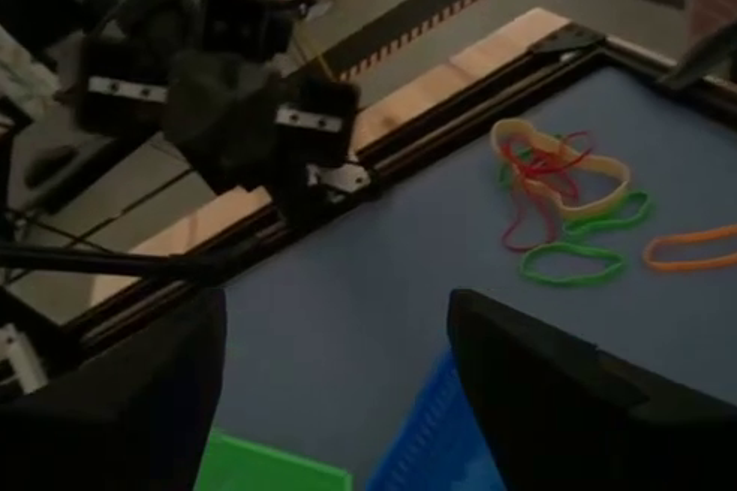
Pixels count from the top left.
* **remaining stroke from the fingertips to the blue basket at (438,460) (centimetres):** 15
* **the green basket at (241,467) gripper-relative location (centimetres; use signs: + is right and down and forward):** (-6, 26, 20)
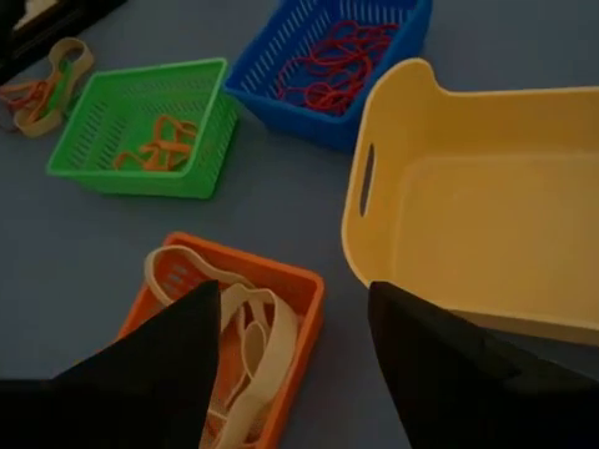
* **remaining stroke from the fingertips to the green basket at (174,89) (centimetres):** 29
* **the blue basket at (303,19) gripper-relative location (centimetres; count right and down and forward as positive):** (3, -10, 30)
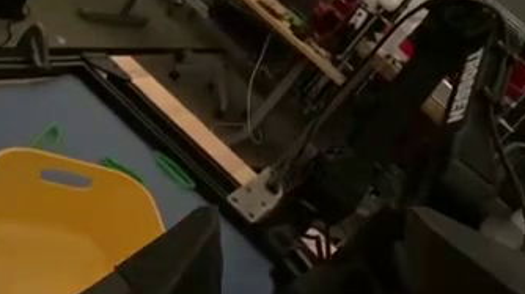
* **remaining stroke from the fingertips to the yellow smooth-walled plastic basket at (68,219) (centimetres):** 32
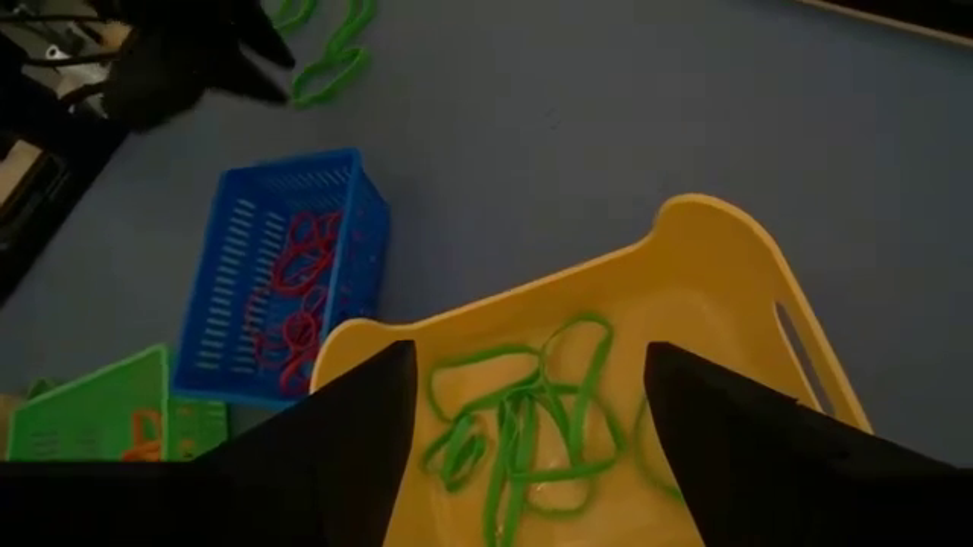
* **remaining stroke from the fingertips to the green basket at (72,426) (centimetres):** 20
